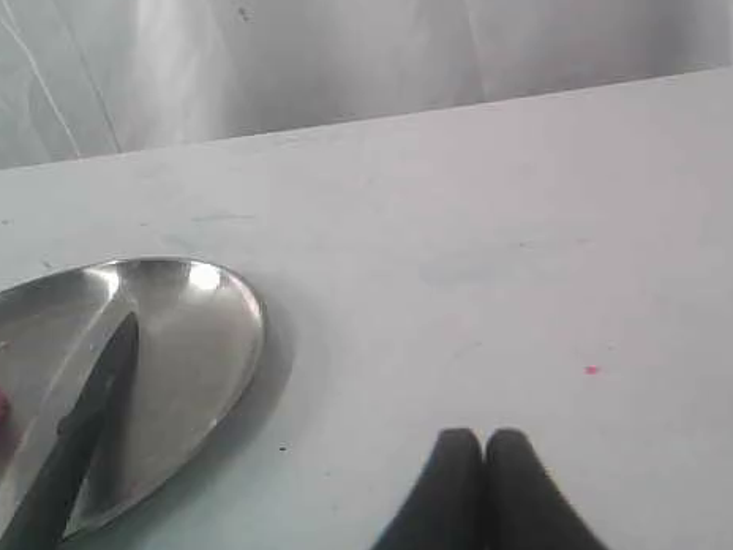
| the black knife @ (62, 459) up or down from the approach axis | down |
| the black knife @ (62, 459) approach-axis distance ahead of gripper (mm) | 226 |
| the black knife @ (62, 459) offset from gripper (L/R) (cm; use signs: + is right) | -19.4 |
